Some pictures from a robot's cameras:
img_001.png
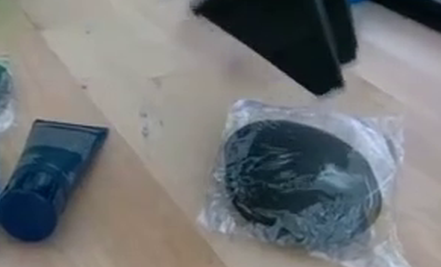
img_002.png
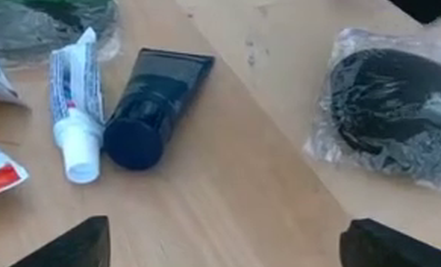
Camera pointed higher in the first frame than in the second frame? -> yes
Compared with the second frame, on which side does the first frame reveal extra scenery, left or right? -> right
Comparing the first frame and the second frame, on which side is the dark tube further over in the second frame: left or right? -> right
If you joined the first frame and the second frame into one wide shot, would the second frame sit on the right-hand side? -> no
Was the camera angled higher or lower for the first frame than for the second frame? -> higher
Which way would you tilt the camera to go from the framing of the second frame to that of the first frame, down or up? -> up
